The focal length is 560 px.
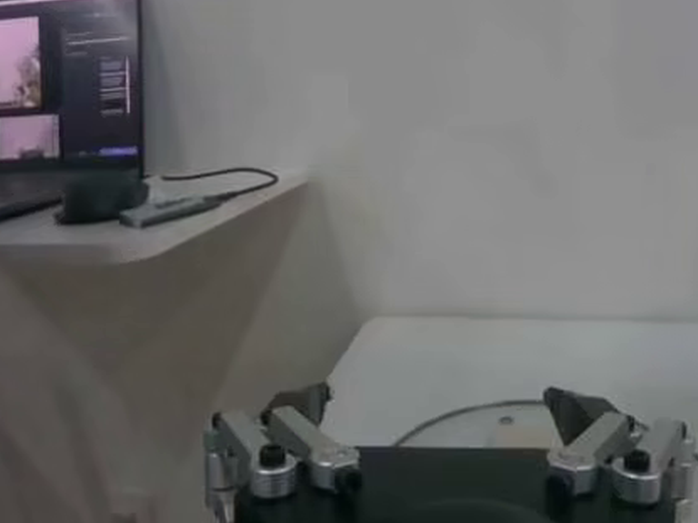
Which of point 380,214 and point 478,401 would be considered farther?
point 380,214

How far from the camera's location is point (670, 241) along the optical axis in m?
0.614

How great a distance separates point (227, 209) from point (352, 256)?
26.2cm

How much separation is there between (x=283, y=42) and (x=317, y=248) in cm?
26.7

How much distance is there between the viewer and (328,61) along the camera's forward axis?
697mm

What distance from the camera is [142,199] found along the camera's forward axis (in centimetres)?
53.9

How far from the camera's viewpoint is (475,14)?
624mm

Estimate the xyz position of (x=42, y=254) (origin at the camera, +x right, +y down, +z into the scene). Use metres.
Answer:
(-0.235, -0.005, 0.460)

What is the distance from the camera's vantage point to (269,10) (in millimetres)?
705

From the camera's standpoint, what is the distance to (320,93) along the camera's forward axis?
0.711 m

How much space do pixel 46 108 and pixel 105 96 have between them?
0.091 m

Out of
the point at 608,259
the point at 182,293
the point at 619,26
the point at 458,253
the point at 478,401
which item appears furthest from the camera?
the point at 182,293

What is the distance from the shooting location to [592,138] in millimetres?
615

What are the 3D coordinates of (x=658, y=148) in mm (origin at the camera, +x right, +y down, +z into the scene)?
(355, -129, 593)

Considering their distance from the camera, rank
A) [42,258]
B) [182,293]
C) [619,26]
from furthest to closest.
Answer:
[182,293]
[619,26]
[42,258]

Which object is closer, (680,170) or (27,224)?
(27,224)

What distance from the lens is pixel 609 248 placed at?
0.638 meters

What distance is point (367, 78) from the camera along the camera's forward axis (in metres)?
0.686

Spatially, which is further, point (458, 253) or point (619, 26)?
point (458, 253)

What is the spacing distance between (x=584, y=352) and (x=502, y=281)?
0.146m

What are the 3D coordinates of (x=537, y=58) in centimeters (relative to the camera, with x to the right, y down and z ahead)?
(21.7, -23.4, 61.3)

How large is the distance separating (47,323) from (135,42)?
19.52 inches

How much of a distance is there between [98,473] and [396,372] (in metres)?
0.706
